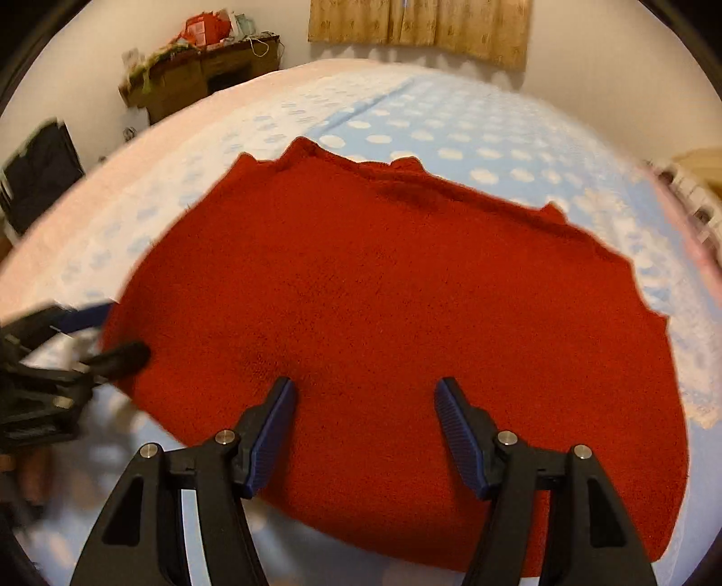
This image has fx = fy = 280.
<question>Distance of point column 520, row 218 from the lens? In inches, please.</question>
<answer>7.5</answer>
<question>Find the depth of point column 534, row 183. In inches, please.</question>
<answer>9.9</answer>
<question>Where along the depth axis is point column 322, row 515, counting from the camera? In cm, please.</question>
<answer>8.7</answer>
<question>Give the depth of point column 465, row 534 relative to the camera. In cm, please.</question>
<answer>8.0</answer>
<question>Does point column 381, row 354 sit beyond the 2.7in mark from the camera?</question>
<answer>Yes</answer>
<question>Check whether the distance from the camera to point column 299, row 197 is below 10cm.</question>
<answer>No</answer>
